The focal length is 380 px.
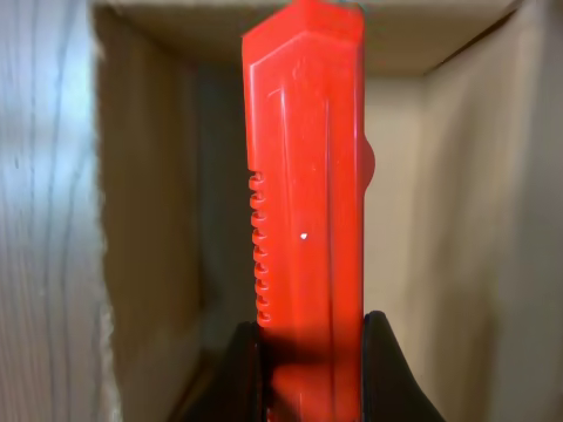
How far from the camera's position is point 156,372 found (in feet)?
0.599

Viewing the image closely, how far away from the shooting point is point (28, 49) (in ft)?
0.765

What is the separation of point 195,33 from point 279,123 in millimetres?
113

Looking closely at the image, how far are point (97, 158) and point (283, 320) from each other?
9.4 centimetres

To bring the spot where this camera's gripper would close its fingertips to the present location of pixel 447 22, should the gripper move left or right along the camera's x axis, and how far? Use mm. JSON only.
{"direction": "right", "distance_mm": 53}

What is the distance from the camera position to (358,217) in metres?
0.077

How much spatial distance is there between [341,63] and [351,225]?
0.032 metres

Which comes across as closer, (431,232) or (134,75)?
(134,75)

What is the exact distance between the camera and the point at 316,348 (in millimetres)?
80

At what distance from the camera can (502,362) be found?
147 millimetres

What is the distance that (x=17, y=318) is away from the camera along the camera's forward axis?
0.261 meters

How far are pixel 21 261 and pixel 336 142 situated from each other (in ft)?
0.844

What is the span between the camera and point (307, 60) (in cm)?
7.1

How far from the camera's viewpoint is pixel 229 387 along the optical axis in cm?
6.1

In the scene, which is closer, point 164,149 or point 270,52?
point 270,52

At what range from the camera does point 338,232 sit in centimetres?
7.7

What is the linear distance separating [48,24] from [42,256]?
14.1cm

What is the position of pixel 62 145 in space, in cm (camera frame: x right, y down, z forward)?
(-13.3, -4.0, 24.0)

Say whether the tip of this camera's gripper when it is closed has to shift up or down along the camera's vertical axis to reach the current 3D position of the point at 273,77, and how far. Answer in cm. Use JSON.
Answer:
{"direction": "up", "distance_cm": 6.0}

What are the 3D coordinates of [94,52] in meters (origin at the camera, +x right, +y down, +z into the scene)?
(-0.063, -0.054, 0.132)

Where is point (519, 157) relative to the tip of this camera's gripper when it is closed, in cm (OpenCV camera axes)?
(7.5, -5.3, 2.9)

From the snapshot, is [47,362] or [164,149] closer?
[164,149]

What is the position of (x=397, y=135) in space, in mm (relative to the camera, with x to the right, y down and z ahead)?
(69, -45, 221)

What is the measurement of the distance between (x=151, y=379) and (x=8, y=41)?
0.211 meters

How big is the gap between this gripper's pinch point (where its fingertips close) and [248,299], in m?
0.152

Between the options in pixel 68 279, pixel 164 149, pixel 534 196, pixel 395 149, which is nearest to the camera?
pixel 534 196

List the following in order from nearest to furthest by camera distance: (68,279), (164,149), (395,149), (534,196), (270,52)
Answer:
(270,52)
(534,196)
(164,149)
(395,149)
(68,279)
